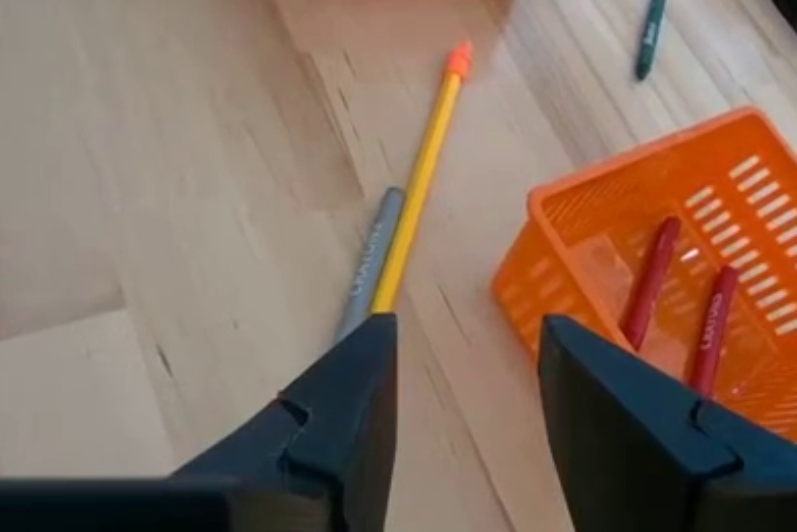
Operator: how far is the grey crayon seen at [369, 266] off the gripper centerline, left or right, in cm? Tell me briefly.
Robot: Just about 3 cm left.
Operator: How far must the fingertips go to be at the yellow pencil seen at [422, 190], in cm? Tell me briefly.
Robot: About 16 cm straight-line.
